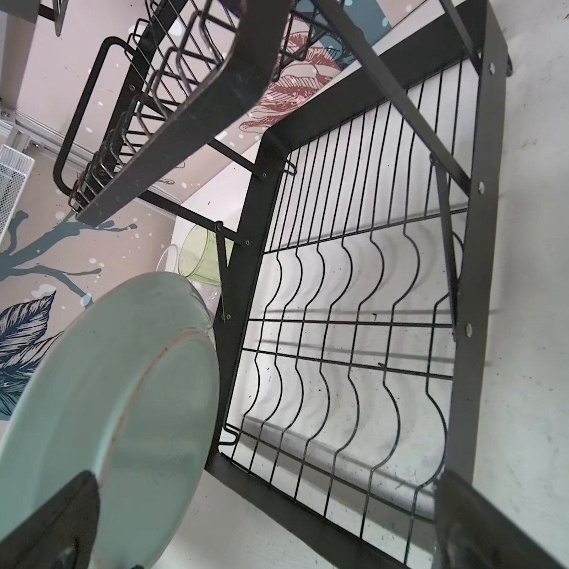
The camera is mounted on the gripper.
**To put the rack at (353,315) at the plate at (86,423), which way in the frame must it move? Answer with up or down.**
down

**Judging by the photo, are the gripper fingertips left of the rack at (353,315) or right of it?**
left

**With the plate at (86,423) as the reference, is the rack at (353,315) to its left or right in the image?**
right

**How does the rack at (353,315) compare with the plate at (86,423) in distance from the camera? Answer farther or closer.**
farther

